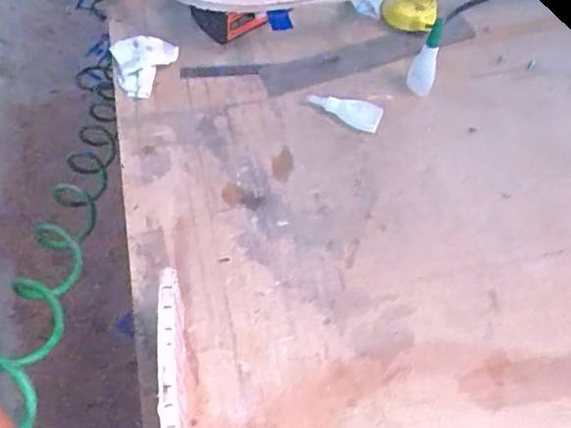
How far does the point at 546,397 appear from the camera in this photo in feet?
1.568

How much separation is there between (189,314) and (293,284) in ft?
0.323

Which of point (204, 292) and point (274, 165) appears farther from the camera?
point (274, 165)

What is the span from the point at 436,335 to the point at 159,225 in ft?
0.916

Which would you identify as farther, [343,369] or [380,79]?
[380,79]

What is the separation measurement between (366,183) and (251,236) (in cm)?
13.5

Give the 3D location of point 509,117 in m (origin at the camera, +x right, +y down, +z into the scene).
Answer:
(0.257, -0.111, 0.647)

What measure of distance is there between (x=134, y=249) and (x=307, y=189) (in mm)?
180

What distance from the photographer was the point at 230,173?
58.6cm

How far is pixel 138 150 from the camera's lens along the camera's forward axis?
1.944ft

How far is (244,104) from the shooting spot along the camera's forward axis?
64.0 centimetres

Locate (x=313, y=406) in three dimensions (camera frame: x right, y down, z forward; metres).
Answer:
(0.023, 0.161, 0.471)

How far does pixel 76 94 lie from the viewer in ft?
5.333

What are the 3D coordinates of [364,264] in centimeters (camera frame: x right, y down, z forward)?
(7.5, 4.8, 53.3)

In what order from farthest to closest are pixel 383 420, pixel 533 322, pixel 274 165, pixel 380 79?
pixel 380 79
pixel 274 165
pixel 533 322
pixel 383 420

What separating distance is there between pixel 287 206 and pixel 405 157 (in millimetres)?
143

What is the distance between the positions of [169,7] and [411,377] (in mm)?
501

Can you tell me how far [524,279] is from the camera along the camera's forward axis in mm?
534

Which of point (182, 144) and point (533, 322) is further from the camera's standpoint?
point (182, 144)

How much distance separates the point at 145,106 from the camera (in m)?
0.633

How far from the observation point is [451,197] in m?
0.580

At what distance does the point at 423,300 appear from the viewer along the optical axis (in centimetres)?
52.0

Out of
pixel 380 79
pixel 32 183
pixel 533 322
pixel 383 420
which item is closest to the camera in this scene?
pixel 383 420
